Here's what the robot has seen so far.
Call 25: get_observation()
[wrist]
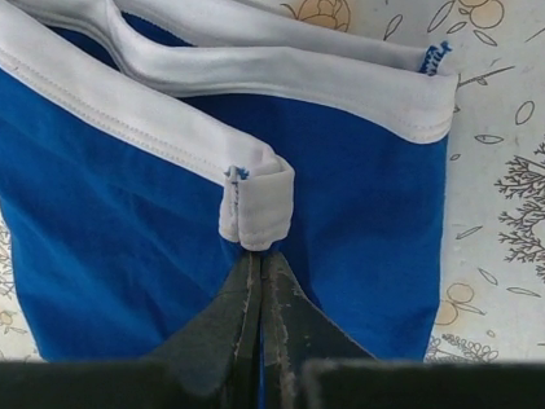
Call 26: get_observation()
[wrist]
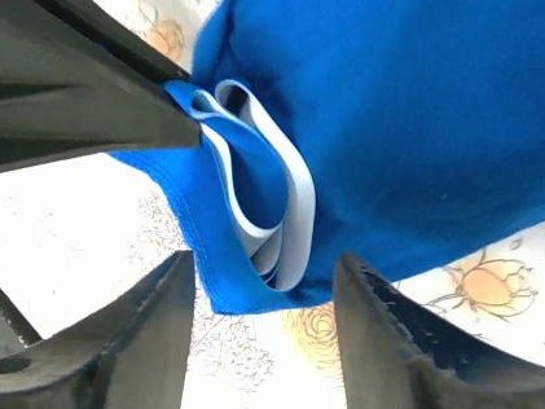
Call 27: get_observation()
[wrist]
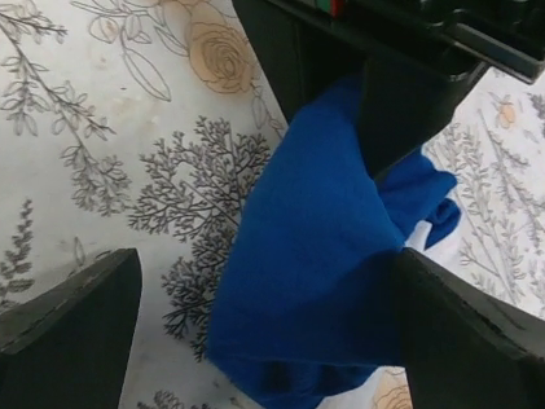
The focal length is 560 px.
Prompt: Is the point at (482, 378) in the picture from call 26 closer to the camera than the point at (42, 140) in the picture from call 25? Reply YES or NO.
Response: YES

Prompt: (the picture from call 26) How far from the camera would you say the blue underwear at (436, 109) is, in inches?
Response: Approx. 5.4 in

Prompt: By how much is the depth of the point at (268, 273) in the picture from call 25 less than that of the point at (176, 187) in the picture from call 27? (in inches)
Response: 2.0 in

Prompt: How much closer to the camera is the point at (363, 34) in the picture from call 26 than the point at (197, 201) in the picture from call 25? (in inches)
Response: 2.2 in

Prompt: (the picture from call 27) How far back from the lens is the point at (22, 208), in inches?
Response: Approx. 5.8 in

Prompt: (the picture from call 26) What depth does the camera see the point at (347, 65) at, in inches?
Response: Approx. 5.8 in

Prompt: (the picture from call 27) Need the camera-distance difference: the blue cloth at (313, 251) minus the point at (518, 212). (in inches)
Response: Approx. -5.1 in

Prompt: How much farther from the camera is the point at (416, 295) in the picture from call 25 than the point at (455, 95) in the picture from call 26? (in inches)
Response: 2.2 in

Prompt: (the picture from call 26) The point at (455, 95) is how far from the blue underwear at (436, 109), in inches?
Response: Approx. 0.2 in

